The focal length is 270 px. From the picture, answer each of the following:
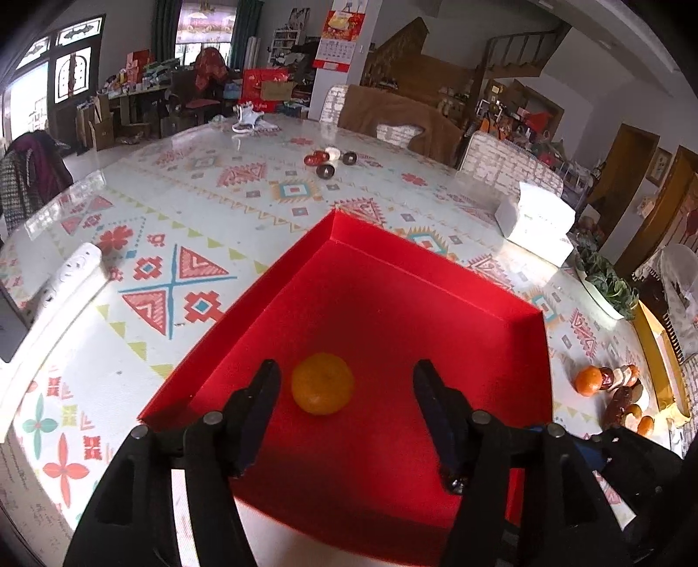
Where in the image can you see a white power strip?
[57,292]

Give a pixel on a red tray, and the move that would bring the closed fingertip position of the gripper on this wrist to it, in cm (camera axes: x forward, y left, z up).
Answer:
(436, 279), offset (11.4, -8.5, 4.8)

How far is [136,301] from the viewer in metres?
0.169

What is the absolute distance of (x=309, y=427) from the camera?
0.141m

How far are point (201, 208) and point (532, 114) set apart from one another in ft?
10.932

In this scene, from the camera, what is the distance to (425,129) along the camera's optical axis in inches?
28.28

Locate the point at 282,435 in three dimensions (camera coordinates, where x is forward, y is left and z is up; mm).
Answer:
(135, 37, -80)

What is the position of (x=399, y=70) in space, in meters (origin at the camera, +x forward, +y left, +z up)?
(2.725, -0.720, 3.121)

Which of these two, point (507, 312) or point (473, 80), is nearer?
point (507, 312)

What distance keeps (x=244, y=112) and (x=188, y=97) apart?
2.880 meters

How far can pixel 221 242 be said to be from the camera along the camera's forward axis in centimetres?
23.5

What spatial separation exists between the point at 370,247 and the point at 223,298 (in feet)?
0.463

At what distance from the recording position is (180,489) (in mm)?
97

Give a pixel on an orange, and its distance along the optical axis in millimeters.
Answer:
[322,388], 133 millimeters

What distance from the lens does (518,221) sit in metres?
0.348

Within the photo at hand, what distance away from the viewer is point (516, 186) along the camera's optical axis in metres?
0.741

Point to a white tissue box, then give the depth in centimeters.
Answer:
[539,223], 34.3 centimeters

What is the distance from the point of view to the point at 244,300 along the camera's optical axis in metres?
0.158

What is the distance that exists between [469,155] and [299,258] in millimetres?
804

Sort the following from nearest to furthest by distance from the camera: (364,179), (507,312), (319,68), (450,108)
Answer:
(507,312)
(364,179)
(319,68)
(450,108)

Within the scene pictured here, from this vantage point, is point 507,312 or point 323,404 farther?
point 507,312
